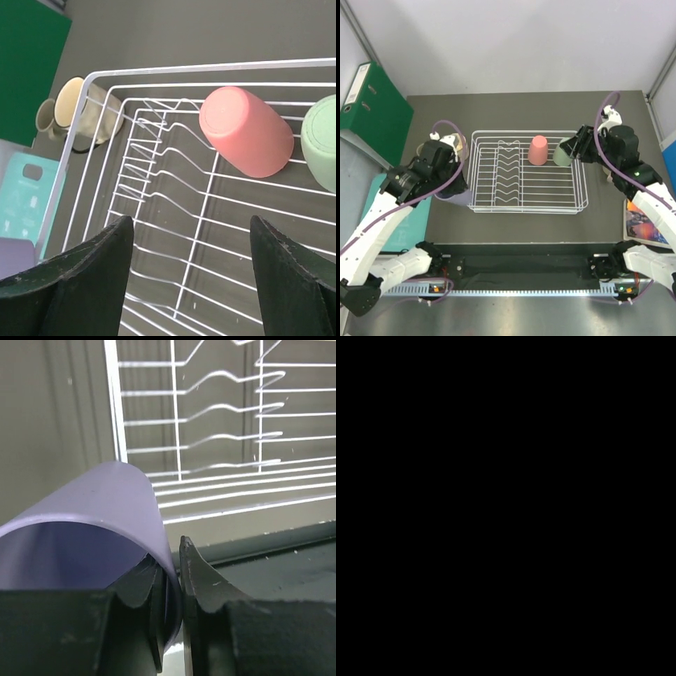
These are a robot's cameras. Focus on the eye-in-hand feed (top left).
Operator: Which direction and how far sideways to align the fingertips with the rack at [182, 248] in centimetres? Roughly is fine. Spell it out.
Robot: left two centimetres
Operator: Is the pink cup at [246, 130] left or right of the robot hand?
Robot: right
Operator: teleop check: sideways distance from claw to the cream mug at [87, 109] in centimetres? Roughly is fine. Spell it out.
Robot: left seventeen centimetres
Operator: Determine if the end effector, advanced 8 centimetres along its pointing direction, would still be short of the rack at [182, 248]. Reply YES or NO.
Robot: YES
